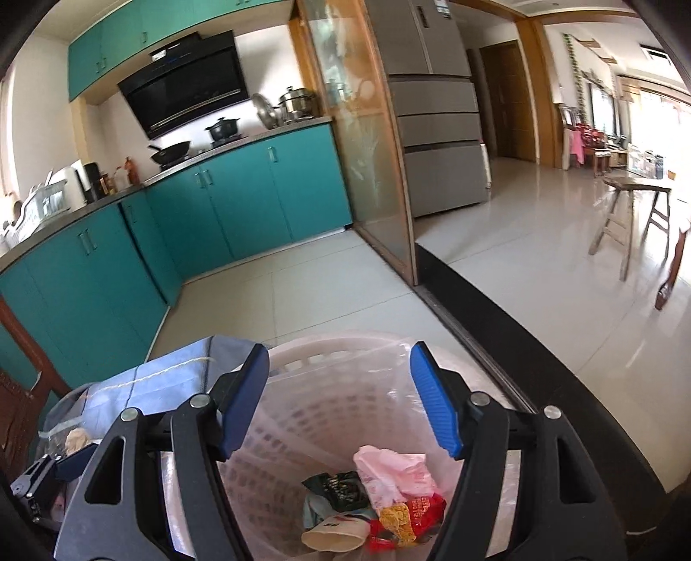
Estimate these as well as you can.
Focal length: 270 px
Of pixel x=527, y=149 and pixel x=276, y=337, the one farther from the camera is pixel x=527, y=149.
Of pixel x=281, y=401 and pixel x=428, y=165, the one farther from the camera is pixel x=428, y=165.
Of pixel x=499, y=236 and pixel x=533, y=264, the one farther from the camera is pixel x=499, y=236.
